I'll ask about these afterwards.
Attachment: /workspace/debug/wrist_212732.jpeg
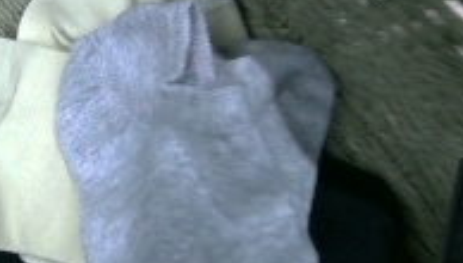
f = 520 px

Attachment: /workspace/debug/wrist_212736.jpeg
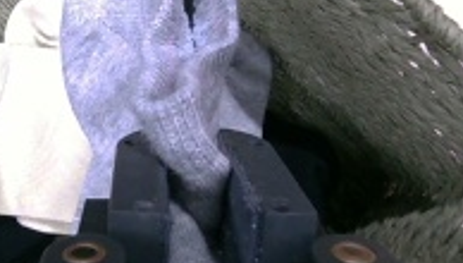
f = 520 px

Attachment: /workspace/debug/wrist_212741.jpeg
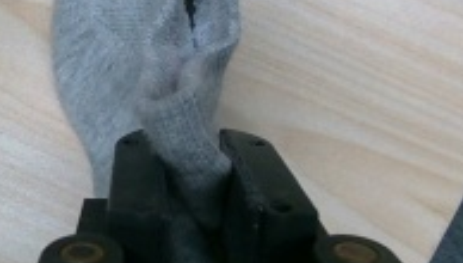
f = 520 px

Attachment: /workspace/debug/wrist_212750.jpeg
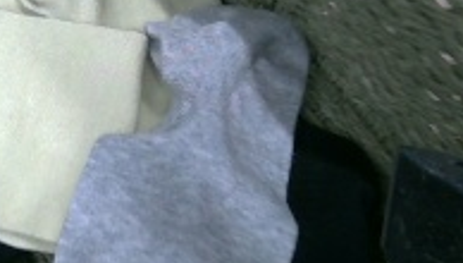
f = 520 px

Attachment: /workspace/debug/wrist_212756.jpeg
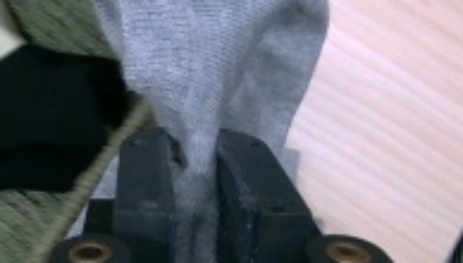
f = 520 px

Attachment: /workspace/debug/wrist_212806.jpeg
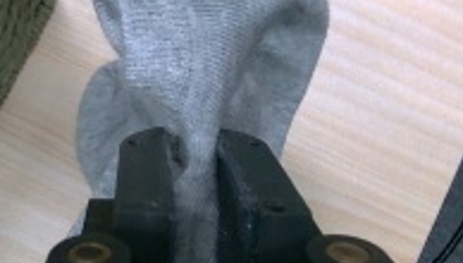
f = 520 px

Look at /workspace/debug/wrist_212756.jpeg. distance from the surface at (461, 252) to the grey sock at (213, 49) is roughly 1127 millimetres
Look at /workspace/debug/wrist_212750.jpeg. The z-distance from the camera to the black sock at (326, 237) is 174 millimetres.
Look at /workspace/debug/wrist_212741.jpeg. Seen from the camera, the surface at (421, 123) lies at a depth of 161 millimetres.
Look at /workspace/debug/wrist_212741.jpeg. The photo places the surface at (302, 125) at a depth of 155 millimetres.
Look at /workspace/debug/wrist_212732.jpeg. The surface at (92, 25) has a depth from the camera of 192 millimetres.
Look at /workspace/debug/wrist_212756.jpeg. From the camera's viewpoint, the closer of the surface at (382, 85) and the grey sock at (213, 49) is the grey sock at (213, 49).
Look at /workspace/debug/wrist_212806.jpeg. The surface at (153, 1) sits 90 millimetres from the camera.
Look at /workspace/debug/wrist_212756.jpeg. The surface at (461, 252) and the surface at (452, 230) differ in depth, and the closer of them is the surface at (452, 230).
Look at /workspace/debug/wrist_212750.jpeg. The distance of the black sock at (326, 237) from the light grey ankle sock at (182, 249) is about 46 millimetres.
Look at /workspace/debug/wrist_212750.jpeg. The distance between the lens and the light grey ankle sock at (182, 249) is 168 millimetres.
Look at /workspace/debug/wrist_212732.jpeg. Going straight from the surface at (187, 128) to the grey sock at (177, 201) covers 26 millimetres.
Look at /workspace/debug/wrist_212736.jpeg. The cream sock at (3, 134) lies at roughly 220 millimetres from the camera.
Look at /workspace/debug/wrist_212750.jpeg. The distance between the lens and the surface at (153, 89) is 181 millimetres.
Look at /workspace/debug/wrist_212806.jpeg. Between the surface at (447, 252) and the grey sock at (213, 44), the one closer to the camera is the grey sock at (213, 44).
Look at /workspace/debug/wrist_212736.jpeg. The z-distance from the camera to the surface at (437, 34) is 157 millimetres.
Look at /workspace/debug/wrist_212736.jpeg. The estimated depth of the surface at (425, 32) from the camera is 163 millimetres.
